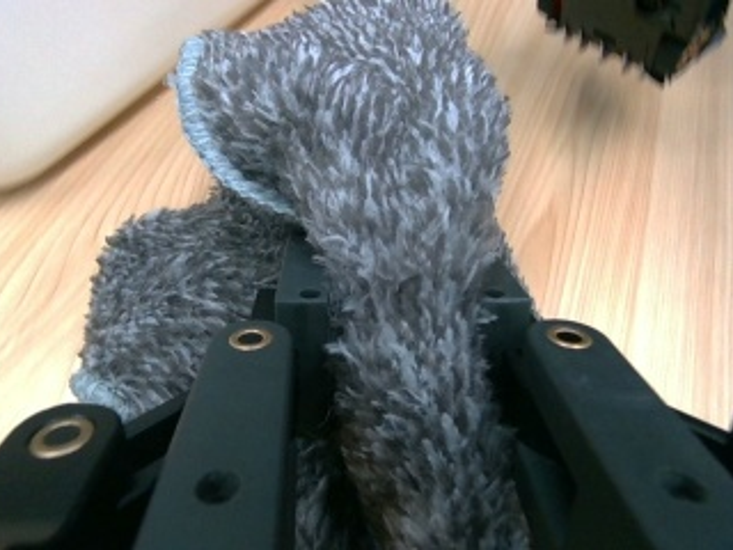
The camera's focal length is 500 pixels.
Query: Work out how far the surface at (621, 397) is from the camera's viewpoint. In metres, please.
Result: 0.063 m
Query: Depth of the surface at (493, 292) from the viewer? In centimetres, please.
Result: 8.5 cm
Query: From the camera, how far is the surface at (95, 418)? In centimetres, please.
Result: 6.0 cm
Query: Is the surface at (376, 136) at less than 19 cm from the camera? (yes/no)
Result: Yes
